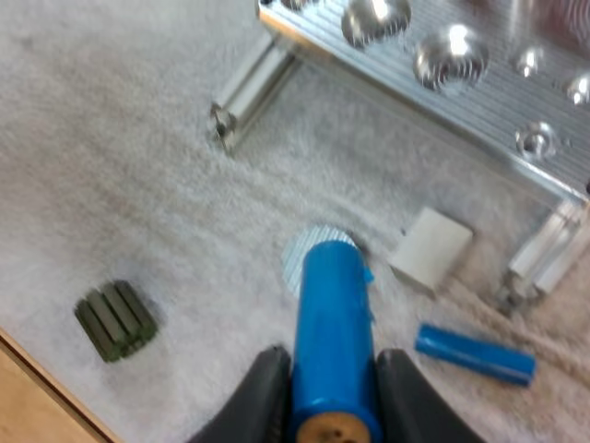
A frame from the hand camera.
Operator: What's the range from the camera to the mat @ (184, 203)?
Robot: Approximately 16.1 inches.
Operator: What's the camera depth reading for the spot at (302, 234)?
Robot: Approximately 13.7 inches.
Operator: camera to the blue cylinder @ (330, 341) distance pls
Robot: Approximately 4.2 inches.
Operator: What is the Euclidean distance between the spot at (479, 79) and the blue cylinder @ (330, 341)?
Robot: Approximately 9.5 inches.
